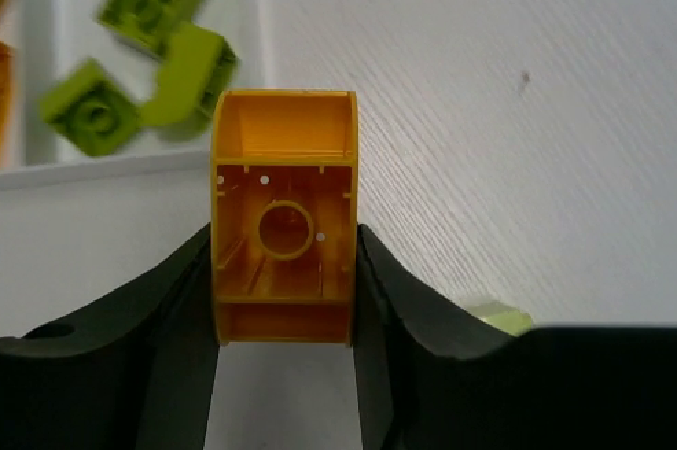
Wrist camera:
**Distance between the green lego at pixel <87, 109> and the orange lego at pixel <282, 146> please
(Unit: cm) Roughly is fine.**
Around 13cm

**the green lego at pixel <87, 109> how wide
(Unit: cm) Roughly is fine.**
Around 4cm

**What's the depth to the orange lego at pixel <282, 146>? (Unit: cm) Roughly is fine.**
Around 13cm

